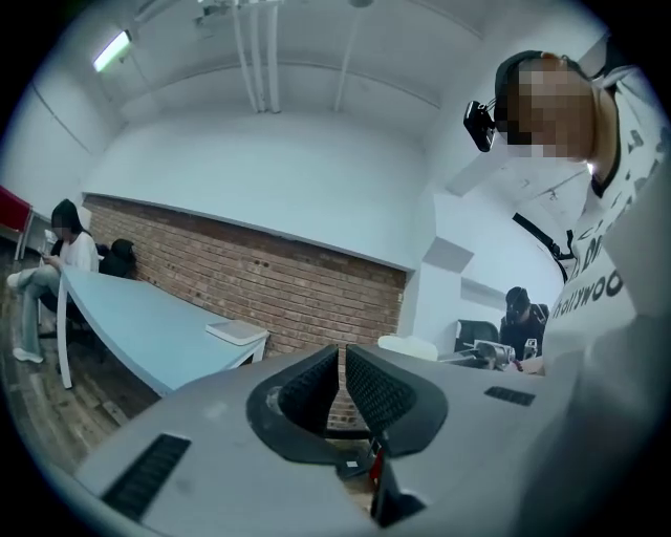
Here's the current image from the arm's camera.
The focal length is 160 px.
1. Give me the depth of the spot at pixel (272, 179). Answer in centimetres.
108.3 centimetres
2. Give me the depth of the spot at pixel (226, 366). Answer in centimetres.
42.0 centimetres
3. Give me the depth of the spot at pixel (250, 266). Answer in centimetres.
107.3 centimetres
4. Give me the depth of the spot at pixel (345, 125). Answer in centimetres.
134.9 centimetres
